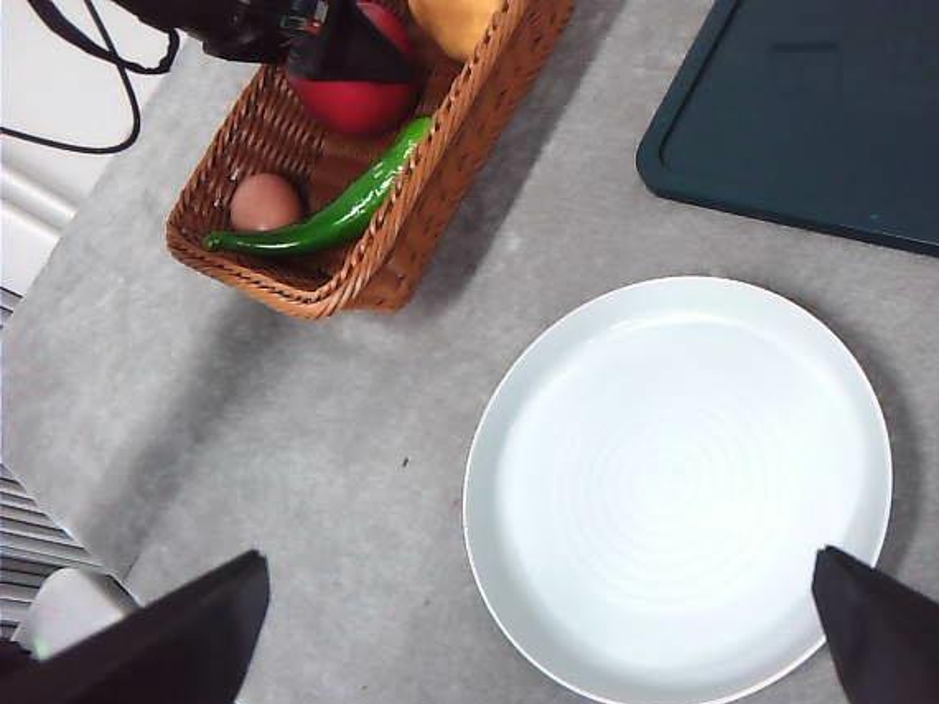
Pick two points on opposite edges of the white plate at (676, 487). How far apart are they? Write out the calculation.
Physical size ≈ 18.3 cm
Opposite edges: (550, 678), (799, 307)
Size in the image = sqrt((799 - 550)^2 + (678 - 307)^2) = 447 px
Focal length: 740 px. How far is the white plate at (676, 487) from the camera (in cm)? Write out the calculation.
Distance from the camera = focal length * physical size / size in the image = 740 * 18.3 / 447 = 30.3 cm
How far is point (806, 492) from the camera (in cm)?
29.2
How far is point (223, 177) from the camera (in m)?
0.492
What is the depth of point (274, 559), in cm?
41.9
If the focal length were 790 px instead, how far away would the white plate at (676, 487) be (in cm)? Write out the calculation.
Distance from the camera = focal length * physical size / size in the image = 790 * 18.3 / 447 = 32.3 cm
